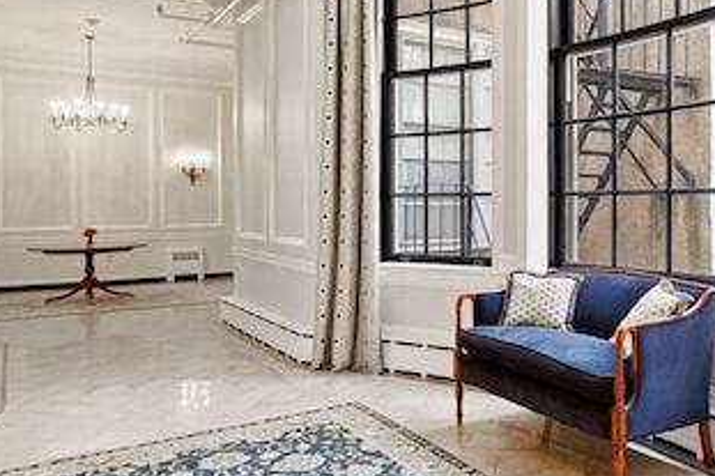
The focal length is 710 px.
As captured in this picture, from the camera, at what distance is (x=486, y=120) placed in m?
4.60

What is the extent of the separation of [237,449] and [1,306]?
21.2 feet

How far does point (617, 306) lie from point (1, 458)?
9.88 ft

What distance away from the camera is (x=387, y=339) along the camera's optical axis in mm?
4952

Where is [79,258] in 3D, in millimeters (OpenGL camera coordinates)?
(-3783, -263, -11033)

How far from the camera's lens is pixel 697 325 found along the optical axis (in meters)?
2.79

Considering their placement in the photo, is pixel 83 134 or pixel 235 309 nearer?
pixel 235 309

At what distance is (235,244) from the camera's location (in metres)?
7.04

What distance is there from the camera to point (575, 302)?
3.61 metres

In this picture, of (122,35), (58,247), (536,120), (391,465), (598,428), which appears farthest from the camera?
(58,247)

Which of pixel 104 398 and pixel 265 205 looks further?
pixel 265 205

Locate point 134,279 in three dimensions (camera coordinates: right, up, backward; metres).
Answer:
(-3.10, -0.57, -11.19)

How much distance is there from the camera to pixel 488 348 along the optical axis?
3.47m

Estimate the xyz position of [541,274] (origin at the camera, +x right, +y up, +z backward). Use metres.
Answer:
(1.00, -0.20, -3.72)

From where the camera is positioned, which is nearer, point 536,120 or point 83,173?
point 536,120

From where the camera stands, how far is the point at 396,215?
5106mm

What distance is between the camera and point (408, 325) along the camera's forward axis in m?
4.87

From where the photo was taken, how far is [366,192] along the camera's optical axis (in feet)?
16.0

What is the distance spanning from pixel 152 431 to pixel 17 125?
7.66 meters

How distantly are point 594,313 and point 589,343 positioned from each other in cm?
40

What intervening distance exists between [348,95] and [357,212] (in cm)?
80

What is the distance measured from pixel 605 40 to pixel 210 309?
583 centimetres

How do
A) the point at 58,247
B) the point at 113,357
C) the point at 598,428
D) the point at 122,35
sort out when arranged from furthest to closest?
the point at 58,247 > the point at 122,35 > the point at 113,357 > the point at 598,428
